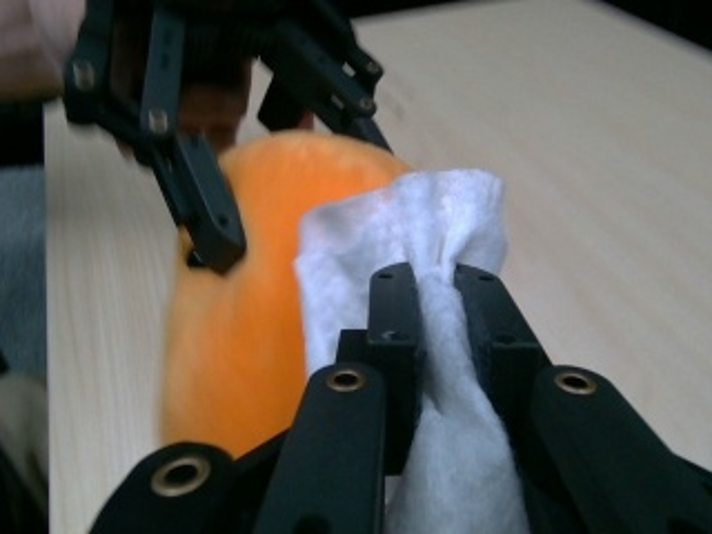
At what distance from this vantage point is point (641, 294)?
0.838ft

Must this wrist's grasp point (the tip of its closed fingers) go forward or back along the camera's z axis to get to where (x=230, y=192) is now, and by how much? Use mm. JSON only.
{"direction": "forward", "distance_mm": 27}

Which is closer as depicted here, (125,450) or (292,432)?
(292,432)

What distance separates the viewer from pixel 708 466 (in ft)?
0.63

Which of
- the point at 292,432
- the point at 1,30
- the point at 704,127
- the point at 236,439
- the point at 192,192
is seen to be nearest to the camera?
the point at 292,432

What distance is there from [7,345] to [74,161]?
910 mm

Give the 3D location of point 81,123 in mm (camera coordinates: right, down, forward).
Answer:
(-80, -42, 145)

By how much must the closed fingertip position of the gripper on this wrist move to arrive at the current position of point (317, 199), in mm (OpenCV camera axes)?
(-25, -25, 20)

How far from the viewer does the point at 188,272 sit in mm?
138

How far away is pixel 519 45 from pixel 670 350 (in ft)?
1.21

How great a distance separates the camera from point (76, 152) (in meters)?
0.36

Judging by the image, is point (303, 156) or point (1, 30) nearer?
point (303, 156)

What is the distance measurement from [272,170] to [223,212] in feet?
0.08

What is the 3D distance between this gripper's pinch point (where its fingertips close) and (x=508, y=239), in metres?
0.19

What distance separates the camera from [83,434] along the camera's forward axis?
212mm

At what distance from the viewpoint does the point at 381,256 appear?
0.11 metres

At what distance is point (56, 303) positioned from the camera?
0.863ft

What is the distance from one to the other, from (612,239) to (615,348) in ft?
0.27

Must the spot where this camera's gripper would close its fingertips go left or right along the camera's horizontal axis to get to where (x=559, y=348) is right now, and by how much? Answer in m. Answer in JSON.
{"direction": "right", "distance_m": 0.086}

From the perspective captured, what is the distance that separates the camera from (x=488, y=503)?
0.06 meters

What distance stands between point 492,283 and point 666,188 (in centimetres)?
29.9

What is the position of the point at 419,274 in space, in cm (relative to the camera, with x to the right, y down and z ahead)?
(1.4, 0.2, 10.3)

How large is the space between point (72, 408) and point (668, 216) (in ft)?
1.15

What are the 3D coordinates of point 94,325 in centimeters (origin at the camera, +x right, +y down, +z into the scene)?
(-13.2, 3.0, 25.2)

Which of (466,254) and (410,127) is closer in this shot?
(466,254)

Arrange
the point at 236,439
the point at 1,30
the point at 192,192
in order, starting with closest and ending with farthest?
the point at 236,439
the point at 192,192
the point at 1,30

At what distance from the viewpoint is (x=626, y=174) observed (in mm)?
330
